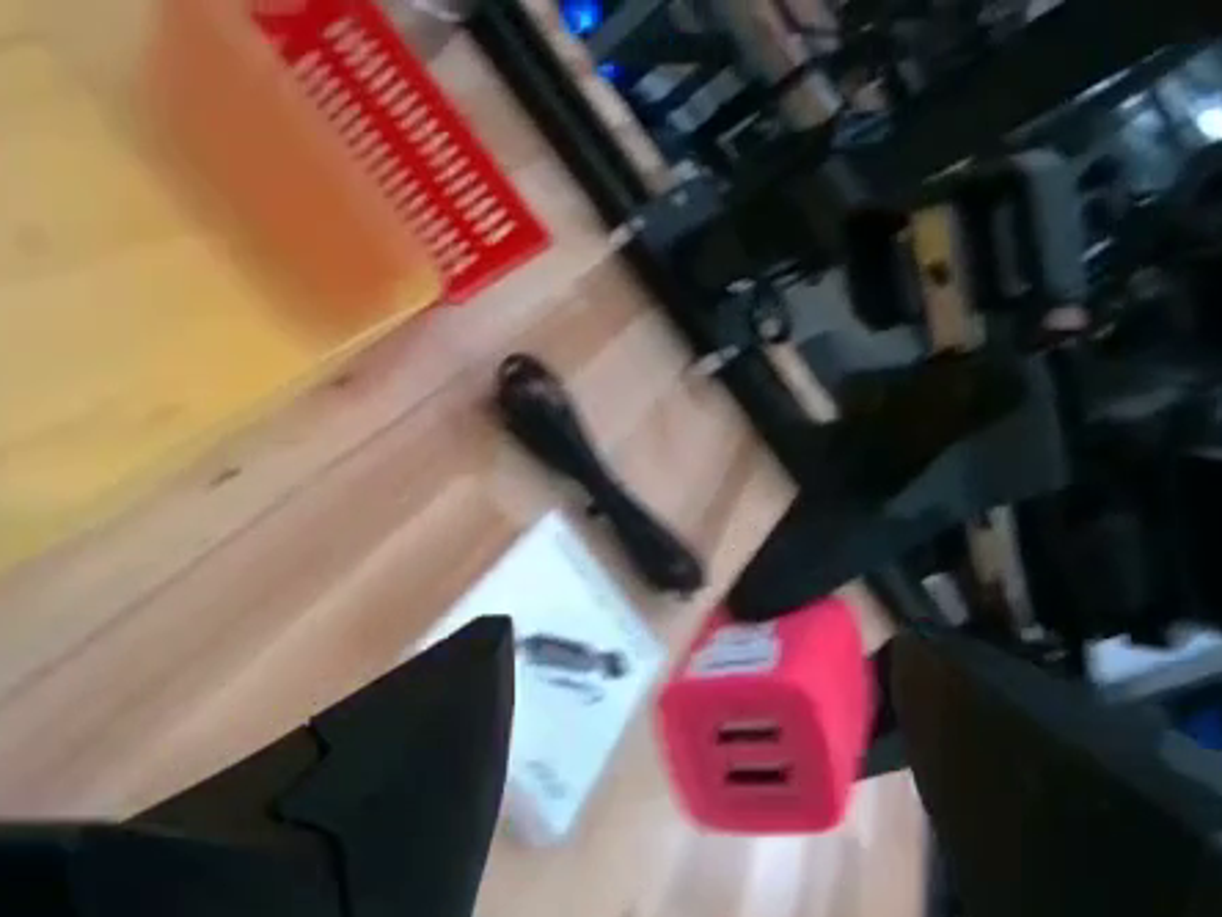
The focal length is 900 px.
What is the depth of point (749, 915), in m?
0.396
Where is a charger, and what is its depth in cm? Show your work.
Position in the image: (763, 722)
Endpoints: (766, 623), (766, 833)
Size in pixels = 833 - 623 = 210 px
True size ≈ 3.8 cm
Distance = focal length * true size / size in pixels = 900 * 3.8 / 210 = 16.3 cm
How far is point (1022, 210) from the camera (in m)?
0.184
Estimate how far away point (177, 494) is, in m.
0.274
